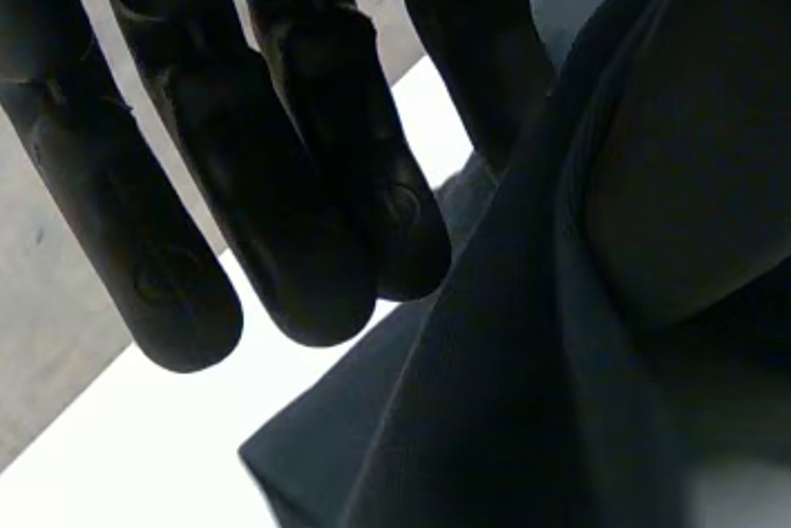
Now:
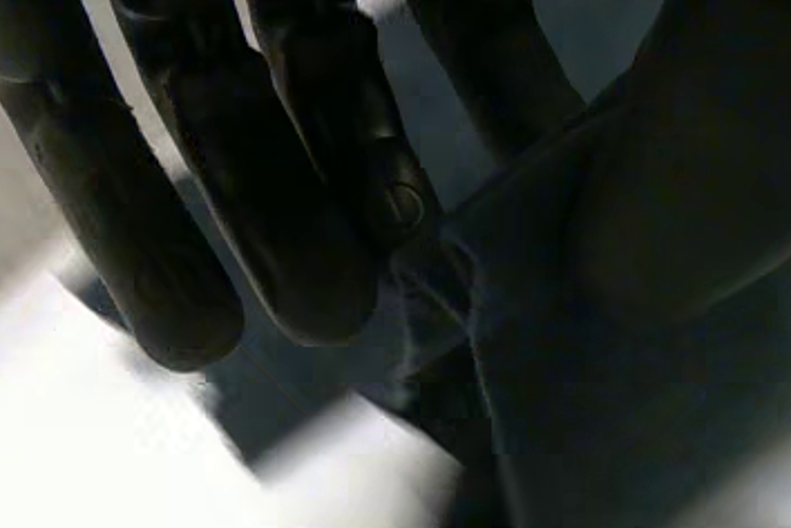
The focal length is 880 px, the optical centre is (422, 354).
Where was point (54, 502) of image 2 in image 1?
out of view
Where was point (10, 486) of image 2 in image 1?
out of view
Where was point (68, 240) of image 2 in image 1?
[78, 395]
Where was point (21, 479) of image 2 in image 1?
out of view
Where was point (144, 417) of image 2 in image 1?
out of view
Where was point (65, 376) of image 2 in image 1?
out of view
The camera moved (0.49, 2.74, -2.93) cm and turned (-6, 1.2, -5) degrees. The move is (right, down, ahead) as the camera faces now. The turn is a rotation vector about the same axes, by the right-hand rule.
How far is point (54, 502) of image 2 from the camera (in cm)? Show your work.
Same point in image 1: out of view, so can't triangulate
Estimated depth: about 40.7 cm
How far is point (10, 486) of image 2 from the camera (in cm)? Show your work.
Same point in image 1: out of view, so can't triangulate
Estimated depth: about 44.4 cm
